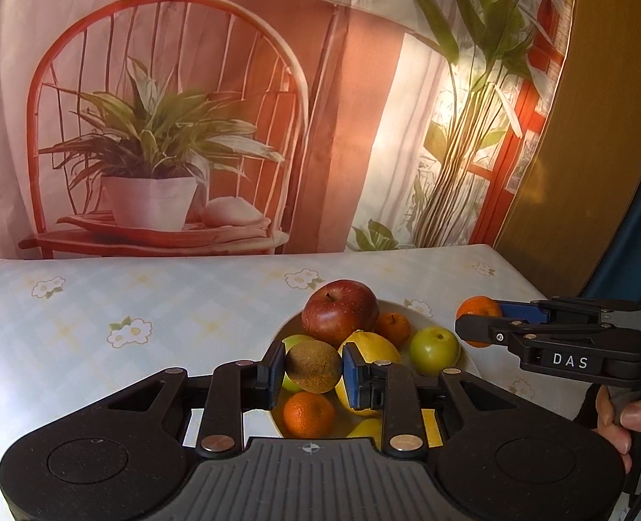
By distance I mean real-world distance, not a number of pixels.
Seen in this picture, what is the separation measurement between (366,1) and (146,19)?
27.5 cm

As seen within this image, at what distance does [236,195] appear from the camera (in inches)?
17.20

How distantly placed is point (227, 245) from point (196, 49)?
11.31 inches

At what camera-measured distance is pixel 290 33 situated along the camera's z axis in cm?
32.0

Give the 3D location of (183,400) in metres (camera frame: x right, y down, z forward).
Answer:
(-0.041, 0.042, 0.082)

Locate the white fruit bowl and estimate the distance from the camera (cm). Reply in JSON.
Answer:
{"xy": [286, 326], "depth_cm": 26.8}

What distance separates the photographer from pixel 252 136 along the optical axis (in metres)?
0.393

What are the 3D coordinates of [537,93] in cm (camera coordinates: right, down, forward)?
(43.0, -33.2, 45.9)

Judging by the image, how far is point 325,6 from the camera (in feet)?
1.007

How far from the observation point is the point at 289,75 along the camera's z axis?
357 mm

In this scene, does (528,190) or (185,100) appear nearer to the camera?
(185,100)

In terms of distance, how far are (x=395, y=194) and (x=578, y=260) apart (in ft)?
1.761

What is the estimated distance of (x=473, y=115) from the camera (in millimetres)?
465

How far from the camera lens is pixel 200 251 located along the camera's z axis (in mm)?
461

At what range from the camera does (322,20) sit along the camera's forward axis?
0.319 m

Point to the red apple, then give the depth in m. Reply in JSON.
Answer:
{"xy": [340, 311], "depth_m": 0.249}

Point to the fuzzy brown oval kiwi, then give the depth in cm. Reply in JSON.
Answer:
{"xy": [313, 364], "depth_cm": 13.6}

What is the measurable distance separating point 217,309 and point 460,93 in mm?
485

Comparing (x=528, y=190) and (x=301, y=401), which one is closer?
(x=301, y=401)

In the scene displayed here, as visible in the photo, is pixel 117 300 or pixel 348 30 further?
pixel 348 30
